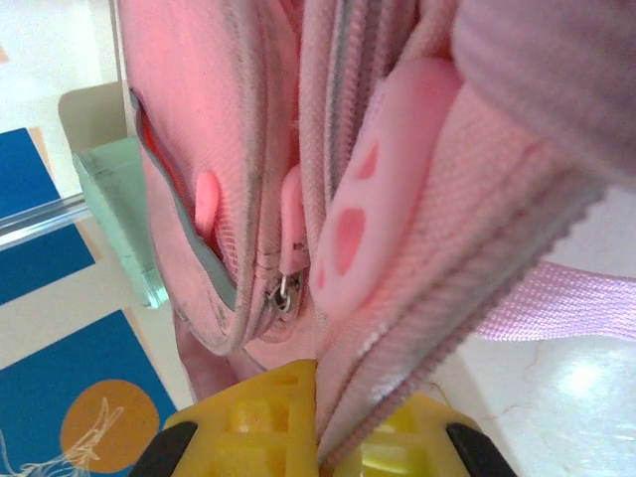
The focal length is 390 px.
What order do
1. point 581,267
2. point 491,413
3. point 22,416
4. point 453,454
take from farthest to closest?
point 22,416
point 491,413
point 581,267
point 453,454

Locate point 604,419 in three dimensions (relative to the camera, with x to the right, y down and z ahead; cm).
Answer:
(11.8, 7.4, 15.9)

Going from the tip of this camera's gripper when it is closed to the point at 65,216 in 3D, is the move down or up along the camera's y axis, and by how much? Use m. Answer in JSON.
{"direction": "up", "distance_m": 0.079}

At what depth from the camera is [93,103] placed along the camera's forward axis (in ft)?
1.941

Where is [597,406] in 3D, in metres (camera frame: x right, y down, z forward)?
(0.116, 0.069, 0.159)

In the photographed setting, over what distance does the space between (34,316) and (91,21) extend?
21.71 inches

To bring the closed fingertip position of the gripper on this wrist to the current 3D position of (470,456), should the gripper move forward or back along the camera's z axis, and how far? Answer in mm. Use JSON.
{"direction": "back", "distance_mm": 39}

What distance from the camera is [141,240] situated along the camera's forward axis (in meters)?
0.559

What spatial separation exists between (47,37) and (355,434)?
57.4 cm

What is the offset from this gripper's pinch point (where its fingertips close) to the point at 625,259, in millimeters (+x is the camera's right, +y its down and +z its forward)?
(100, -27, 32)

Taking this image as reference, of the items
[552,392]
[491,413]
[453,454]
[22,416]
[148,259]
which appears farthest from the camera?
[22,416]

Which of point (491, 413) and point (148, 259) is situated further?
point (148, 259)

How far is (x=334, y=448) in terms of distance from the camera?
57 millimetres

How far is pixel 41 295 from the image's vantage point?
743 millimetres

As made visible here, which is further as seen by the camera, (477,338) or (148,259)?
(148,259)

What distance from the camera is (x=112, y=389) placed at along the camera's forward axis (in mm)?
738

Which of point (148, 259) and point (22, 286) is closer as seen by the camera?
point (148, 259)

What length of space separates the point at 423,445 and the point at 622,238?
4.33 inches

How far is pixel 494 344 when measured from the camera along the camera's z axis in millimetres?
189

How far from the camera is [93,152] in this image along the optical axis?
556 millimetres

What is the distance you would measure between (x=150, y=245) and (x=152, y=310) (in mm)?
298

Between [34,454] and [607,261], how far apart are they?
871 millimetres

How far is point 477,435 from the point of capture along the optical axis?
0.061 meters

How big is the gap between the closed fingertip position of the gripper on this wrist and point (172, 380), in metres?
0.784

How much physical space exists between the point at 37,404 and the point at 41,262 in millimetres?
262

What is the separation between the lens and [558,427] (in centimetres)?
18.0

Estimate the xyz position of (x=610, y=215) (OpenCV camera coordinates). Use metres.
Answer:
(0.094, -0.008, 0.124)
